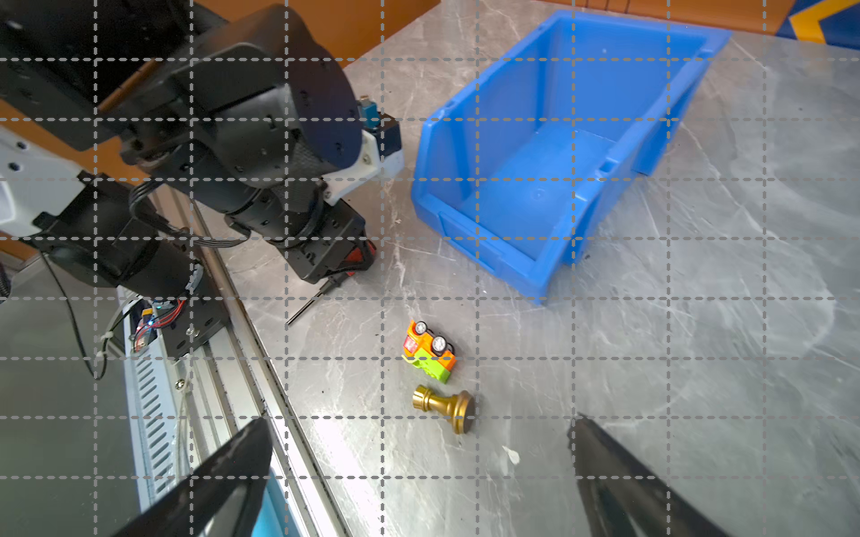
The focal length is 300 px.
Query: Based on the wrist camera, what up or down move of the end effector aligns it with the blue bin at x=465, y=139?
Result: up: 2.1 inches
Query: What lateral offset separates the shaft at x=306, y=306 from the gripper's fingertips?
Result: left: 4.8 inches
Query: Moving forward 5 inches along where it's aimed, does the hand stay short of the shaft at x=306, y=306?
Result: yes
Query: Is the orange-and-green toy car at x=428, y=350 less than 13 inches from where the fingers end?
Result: yes
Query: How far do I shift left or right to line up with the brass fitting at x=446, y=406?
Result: right: 0.8 inches
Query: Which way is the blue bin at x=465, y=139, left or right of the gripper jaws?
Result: right
